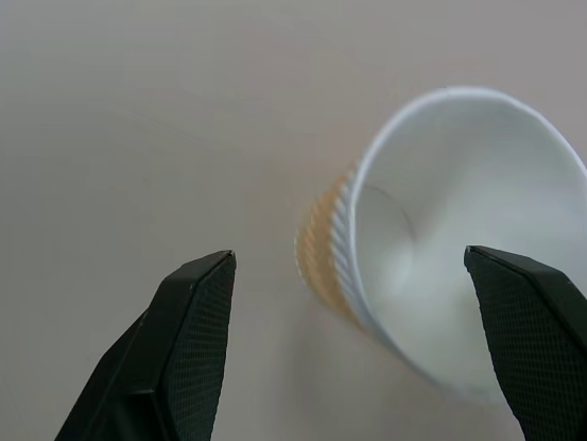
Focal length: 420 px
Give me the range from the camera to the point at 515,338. The camera is 8.0 cm from the point at 515,338.
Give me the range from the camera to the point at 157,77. The camera is 16.3 cm from the point at 157,77.
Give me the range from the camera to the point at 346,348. The camera is 16.6 cm from the point at 346,348.
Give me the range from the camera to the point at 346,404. The camera is 16.3 cm from the point at 346,404.
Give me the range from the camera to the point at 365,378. The camera is 16.6 cm from the point at 365,378.
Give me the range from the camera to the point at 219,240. The camera is 16.3 cm from the point at 219,240.
